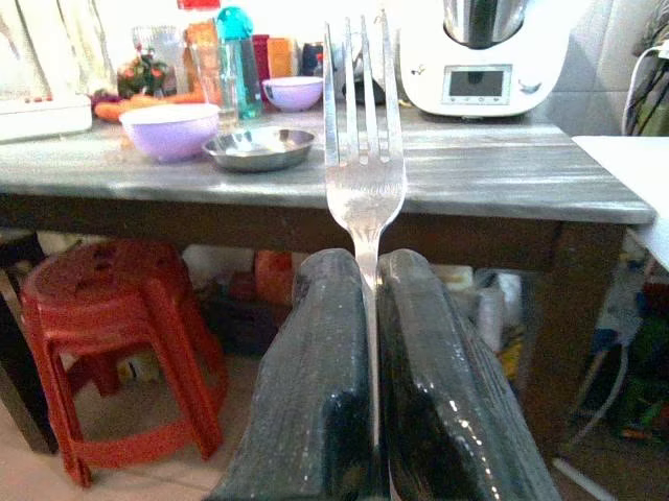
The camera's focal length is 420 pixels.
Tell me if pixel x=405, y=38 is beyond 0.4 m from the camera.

Yes.

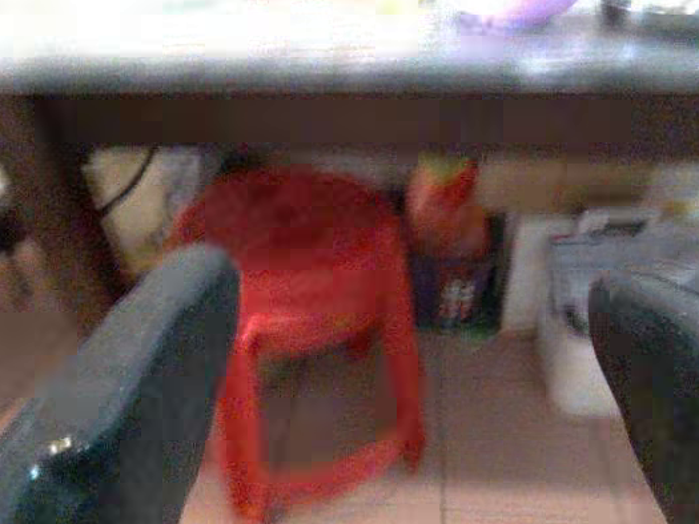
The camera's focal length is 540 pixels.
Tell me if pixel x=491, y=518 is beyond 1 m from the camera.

No.

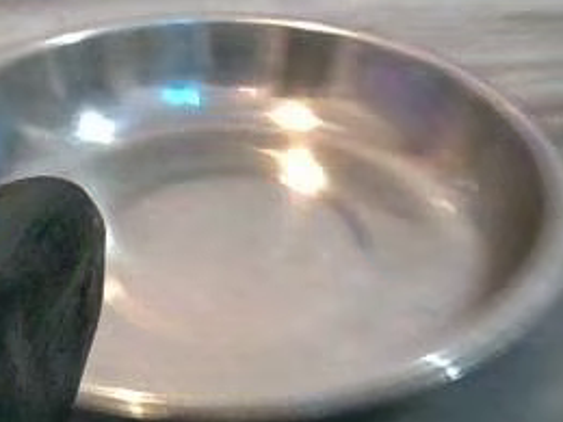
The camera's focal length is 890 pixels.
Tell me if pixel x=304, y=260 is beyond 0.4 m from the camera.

No.

